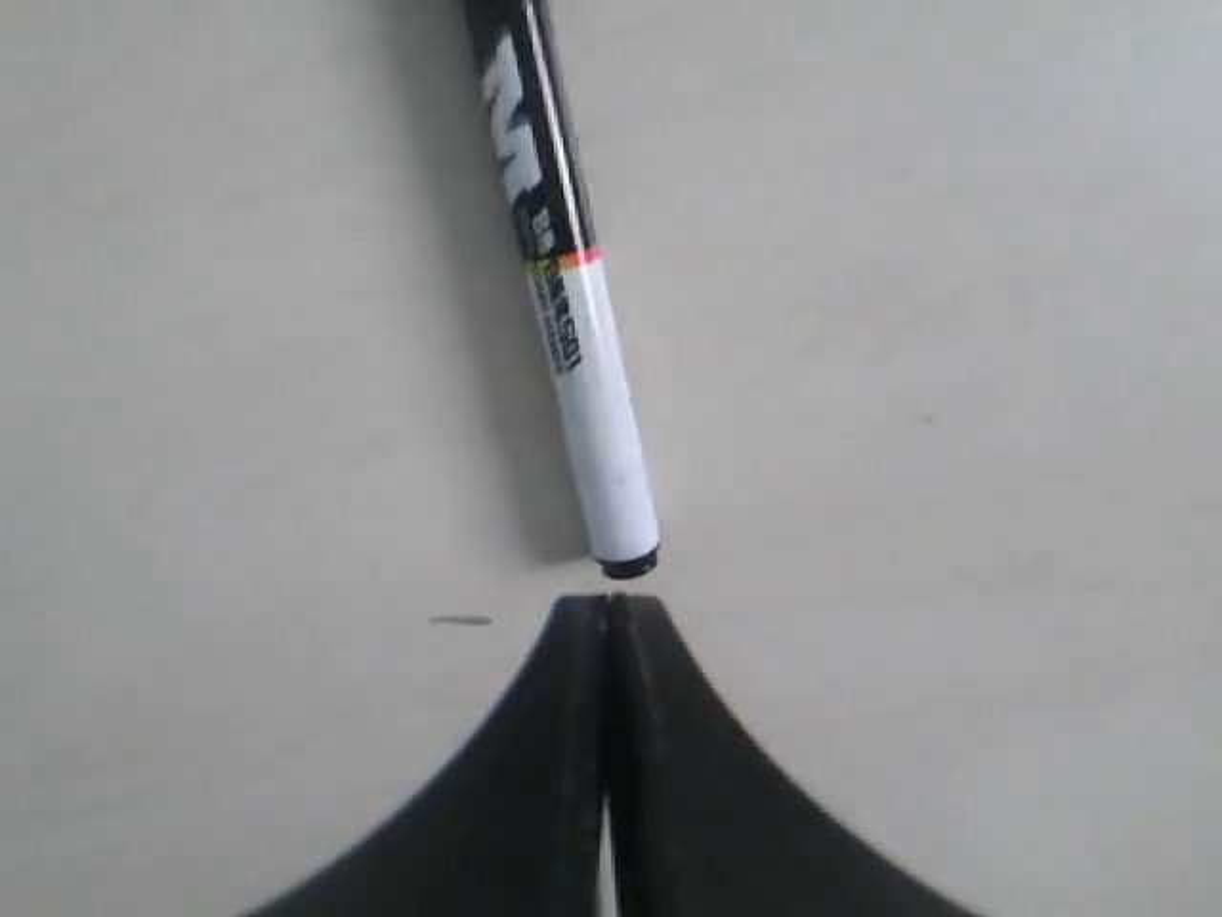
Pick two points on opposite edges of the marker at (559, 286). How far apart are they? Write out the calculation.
Physical size ≈ 1.5 cm
Endpoints: (529, 293), (603, 276)
Apparent size = √((603 − 529)² + (293 − 276)²) = 76 px
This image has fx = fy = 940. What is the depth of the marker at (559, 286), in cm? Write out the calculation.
Depth = focal length × physical size / apparent size = 940 × 1.5 / 76 = 18.6 cm
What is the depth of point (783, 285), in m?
0.196
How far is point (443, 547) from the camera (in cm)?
20.4
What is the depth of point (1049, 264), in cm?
20.3
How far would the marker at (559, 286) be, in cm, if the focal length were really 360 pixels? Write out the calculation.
Depth = focal length × physical size / apparent size = 360 × 1.5 / 76 = 7.1 cm
